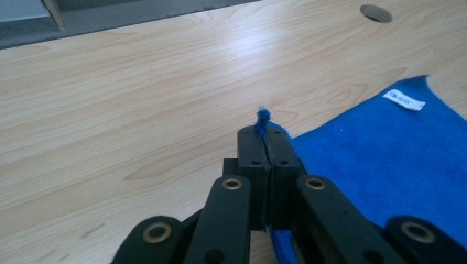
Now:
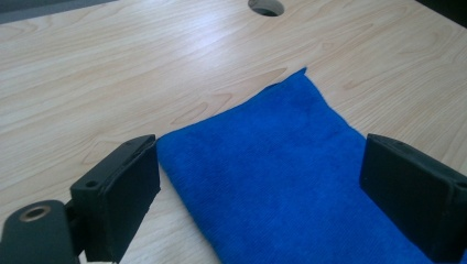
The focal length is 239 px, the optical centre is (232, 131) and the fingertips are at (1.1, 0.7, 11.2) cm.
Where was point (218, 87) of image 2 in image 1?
[355, 78]
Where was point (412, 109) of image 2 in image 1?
out of view
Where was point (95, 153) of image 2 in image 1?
[277, 118]
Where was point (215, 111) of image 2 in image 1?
[358, 97]
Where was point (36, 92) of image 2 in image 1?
[220, 69]
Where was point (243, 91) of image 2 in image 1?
[376, 83]
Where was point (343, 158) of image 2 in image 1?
out of view
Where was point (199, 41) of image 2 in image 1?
[329, 39]
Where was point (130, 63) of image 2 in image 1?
[281, 52]
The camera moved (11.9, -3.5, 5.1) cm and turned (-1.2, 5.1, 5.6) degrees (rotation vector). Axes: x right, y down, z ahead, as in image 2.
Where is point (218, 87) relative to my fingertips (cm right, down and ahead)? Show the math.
Same point in image 1: (355, 78)
Lens distortion: small
Corrected for the turn = (355, 78) rotated by (1.2, -5.1, -5.6) degrees = (324, 65)
Shift in x = 324 - 218 = 106 px
Pixels from centre = 324 - 232 = 92 px
Depth = (focal length × move right - pixels from centre × move ahead) / shift = (239 × 11.9 - 92 × 5.1) / 106 = (2844.1 - 469.2) / 106 = 2374.9 / 106 = 22.4 cm
Right of the camera = (x - centre x) × depth / focal length = (218 - 232) × 22.4 / 239 = -1.3 cm
Down from the camera = (y - centre y) × depth / focal length = (87 - 131) × 22.4 / 239 = -4.1 cm
From the fingertips = (right, down, depth) - fingertips = (-1.3, -4.1, 22.4) - (1.1, 0.7, 11.2) = (-2.4, -4.8, 11.2) cm
Between the fingers? no
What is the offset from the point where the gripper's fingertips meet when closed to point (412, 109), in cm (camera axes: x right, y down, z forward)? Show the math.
Same point in image 1: out of view, so can't triangulate
Estimated depth ≈ 24.1 cm
Right of the camera ≈ 18.3 cm
Down from the camera ≈ -2.2 cm
From the fingertips = (right, down, depth) - fingertips = (18.3, -2.2, 24.1) - (1.1, 0.7, 11.2) = (17.2, -2.9, 12.9) cm
Between the fingers? no
